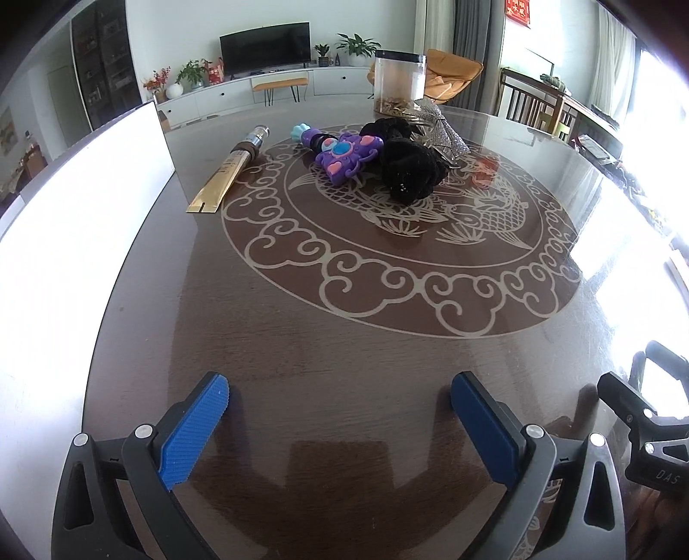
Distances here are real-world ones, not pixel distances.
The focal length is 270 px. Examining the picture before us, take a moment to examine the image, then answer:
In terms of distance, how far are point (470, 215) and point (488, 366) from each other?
5.09 inches

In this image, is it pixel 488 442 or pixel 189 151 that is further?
pixel 189 151

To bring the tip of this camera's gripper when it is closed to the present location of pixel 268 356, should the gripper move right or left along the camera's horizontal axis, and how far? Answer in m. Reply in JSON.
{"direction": "left", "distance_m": 0.033}

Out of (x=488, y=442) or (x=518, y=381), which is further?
(x=518, y=381)

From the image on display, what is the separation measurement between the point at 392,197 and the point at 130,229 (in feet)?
0.750

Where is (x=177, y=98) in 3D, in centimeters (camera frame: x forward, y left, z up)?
(177.1, 166.8, 207.5)

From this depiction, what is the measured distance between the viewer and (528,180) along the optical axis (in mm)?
244

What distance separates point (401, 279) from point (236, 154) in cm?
20.3

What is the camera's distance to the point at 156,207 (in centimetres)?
21.1

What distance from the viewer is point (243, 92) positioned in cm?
191.3

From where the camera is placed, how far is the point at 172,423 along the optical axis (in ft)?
0.221

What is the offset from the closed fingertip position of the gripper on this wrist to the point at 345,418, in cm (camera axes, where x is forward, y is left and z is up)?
(-2.4, -0.3, -1.7)

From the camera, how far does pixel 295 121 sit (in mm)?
334

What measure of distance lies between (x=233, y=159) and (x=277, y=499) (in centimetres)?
26.8

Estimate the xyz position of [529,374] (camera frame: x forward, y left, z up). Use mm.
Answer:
(112, -103, -42)

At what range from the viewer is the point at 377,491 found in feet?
0.285

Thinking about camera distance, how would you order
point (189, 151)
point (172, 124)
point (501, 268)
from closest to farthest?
1. point (501, 268)
2. point (189, 151)
3. point (172, 124)

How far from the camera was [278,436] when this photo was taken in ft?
0.332

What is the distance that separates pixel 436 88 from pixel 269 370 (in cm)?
196.2

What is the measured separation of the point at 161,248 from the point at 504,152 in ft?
1.453

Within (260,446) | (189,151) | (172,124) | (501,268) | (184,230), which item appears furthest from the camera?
(172,124)

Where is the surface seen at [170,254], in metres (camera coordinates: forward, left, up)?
(0.168, 0.125, 0.032)

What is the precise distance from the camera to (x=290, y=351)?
12.5cm

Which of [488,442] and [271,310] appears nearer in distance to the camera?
[488,442]

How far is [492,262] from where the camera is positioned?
15.9 cm

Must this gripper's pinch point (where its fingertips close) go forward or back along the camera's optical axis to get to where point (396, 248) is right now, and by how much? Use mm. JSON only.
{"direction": "forward", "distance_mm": 34}

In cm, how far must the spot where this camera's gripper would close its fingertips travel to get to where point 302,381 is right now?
2.1
